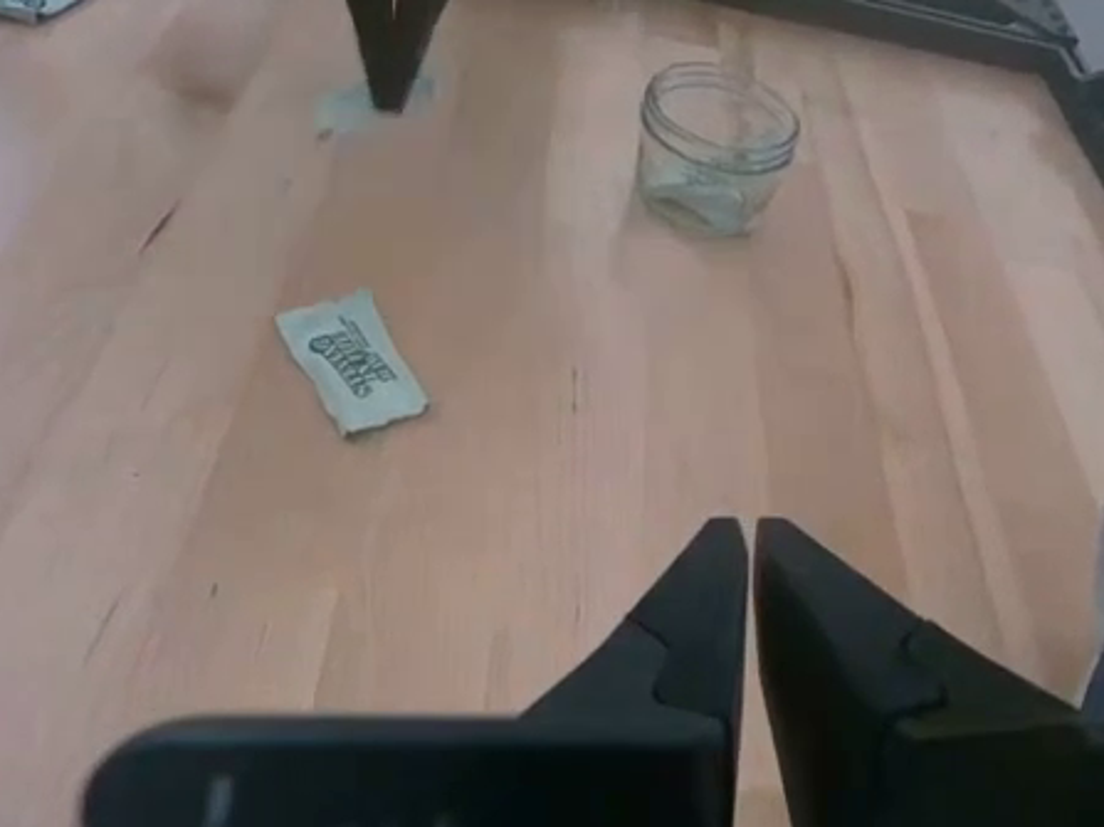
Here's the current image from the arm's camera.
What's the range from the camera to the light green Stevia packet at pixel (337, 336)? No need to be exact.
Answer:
29 centimeters
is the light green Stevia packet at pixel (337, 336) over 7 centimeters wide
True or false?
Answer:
false
